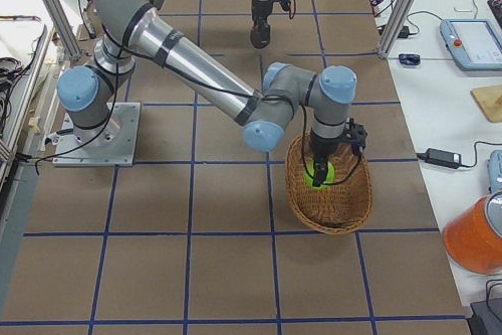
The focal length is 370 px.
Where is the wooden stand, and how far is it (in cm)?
(499, 104), 137.1 cm
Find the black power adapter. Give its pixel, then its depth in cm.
(436, 157), 125.4 cm
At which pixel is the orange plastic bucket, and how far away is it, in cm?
(497, 230), 92.0 cm
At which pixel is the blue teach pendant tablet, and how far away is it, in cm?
(474, 45), 152.0 cm
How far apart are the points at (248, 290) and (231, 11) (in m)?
1.154
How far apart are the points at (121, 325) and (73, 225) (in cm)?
32.7
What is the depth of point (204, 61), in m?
0.724
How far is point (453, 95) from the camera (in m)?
1.417
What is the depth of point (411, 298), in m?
0.972
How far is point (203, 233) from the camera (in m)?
1.064
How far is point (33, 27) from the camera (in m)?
2.495
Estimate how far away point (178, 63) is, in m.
0.719
